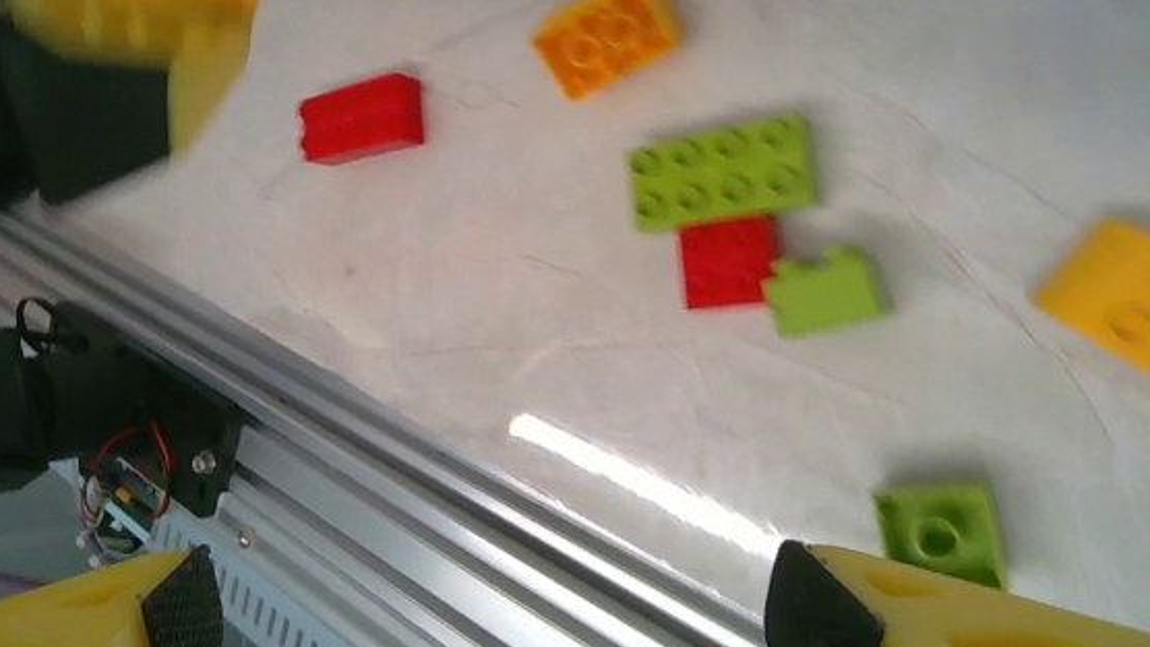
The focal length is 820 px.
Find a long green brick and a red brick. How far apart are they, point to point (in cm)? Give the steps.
Long green brick: at (720, 172), depth ≈ 28.6 cm
Red brick: at (360, 116), depth ≈ 38.3 cm
Offset across the image ≈ 14.6 cm
Depth offset = 38.3 - 28.6 = 9.7 cm
Distance = √(offset across the image² + depth offset²) = √(14.6² + 9.7²) = 17.5 cm
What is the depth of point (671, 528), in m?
0.31
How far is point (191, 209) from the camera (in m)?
0.48
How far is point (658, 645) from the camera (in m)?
0.32
